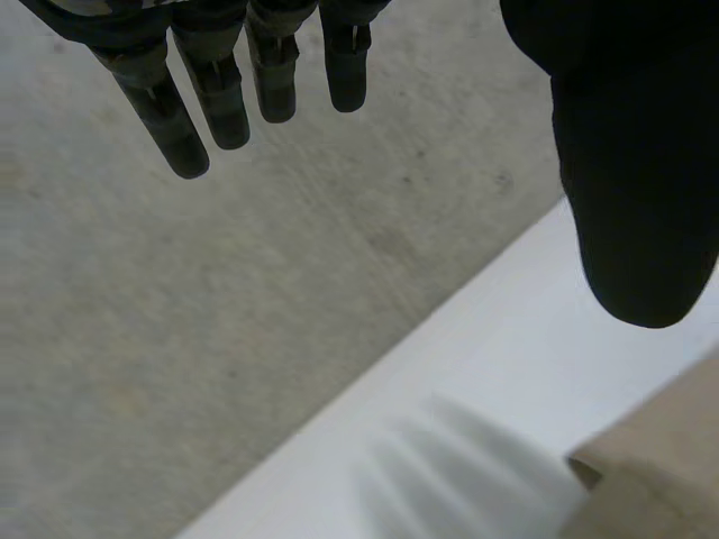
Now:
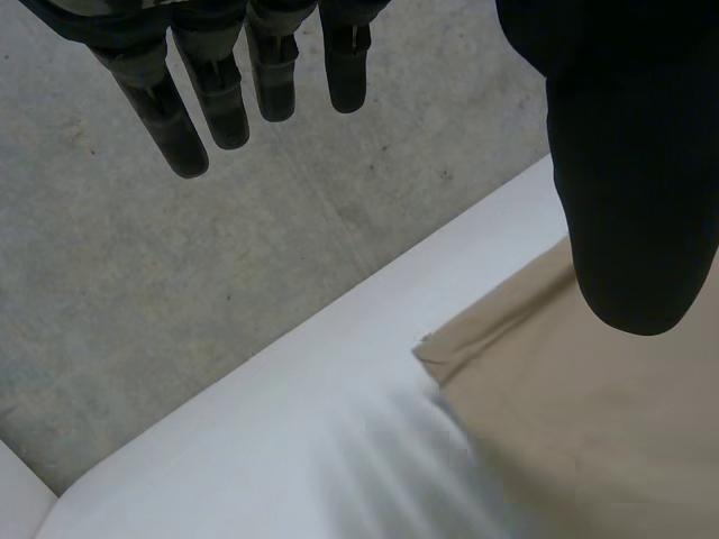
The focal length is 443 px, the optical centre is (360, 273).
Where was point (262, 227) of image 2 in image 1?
[269, 272]
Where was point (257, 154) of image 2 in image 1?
[254, 175]
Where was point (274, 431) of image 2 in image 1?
out of view
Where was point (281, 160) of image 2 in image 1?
[287, 181]
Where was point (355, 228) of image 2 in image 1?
[394, 261]
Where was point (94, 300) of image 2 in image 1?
[45, 397]
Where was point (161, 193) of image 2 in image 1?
[130, 240]
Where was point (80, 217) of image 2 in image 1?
[20, 283]
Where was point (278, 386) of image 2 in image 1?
[308, 515]
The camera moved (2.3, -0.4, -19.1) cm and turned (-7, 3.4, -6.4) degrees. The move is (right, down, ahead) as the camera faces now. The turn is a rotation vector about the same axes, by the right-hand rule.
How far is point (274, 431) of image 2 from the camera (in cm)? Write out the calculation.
In image 1: out of view, so can't triangulate
Depth ≈ 43.7 cm
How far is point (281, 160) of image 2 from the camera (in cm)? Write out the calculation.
In image 1: (287, 181)
Lens distortion: small
Corrected for the turn = (287, 181) rotated by (7, -3.4, 6.4) degrees = (271, 112)
Disparity in y = 112 − 160 = -48 px
Pixels from centre = 112 − 273 = -161 px
Depth = (focal length × move down − pixels from centre × move ahead) ÷ disparity = (443 × (-0.4) − (-161) × (-19.1)) ÷ (-48) = (-177.2 − 3075.1) ÷ (-48) = -3252.3 ÷ (-48) = 67.8 cm
